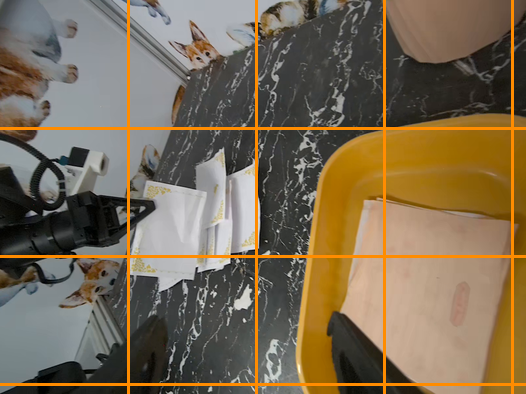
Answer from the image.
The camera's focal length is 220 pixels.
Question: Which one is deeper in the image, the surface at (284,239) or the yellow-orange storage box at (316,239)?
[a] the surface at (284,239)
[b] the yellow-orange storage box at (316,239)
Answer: [a]

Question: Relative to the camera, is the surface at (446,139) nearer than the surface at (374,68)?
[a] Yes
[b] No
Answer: [a]

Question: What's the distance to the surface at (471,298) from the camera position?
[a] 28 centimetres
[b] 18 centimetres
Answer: [b]

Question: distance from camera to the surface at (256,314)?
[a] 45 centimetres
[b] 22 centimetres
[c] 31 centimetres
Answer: [c]

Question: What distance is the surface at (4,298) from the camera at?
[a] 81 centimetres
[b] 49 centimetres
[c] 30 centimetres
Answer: [b]

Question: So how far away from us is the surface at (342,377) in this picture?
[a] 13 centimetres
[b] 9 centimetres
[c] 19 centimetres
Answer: [b]

